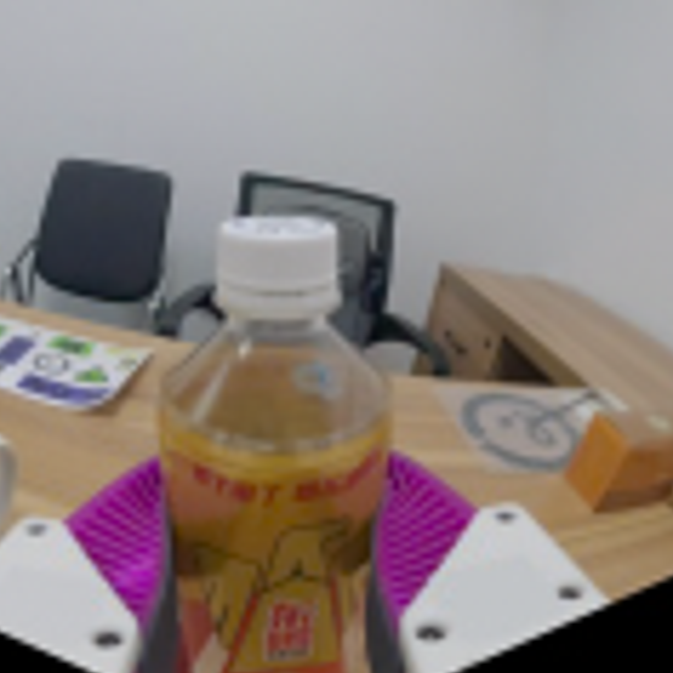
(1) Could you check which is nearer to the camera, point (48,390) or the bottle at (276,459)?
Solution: The bottle at (276,459).
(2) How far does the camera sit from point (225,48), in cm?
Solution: The depth is 130.4 cm.
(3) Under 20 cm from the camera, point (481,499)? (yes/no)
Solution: no
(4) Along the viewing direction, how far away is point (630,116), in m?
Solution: The depth is 1.139 m.
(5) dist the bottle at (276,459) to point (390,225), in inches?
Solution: roughly 48.9 in
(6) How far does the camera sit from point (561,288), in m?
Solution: Roughly 1.409 m.
